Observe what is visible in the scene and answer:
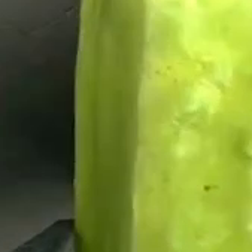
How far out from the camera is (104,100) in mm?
91

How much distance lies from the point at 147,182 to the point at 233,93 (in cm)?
2.2

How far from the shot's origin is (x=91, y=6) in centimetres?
9.5

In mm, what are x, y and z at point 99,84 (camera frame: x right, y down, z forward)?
(-5, -8, 92)

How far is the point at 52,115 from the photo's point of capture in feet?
0.434

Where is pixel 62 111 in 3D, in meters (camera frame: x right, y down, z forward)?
(-0.017, -0.004, 0.132)

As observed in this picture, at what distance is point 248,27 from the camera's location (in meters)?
0.086

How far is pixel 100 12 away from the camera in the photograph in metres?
0.091

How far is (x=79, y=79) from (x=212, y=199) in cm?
3.5

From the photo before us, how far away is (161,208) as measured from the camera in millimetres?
89

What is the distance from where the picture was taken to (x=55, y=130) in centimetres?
13.3

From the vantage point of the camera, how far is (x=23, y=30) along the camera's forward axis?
12.9cm

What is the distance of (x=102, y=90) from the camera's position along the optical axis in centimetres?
9.2

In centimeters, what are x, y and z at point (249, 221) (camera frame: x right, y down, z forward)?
(2.4, 1.8, 9.1)
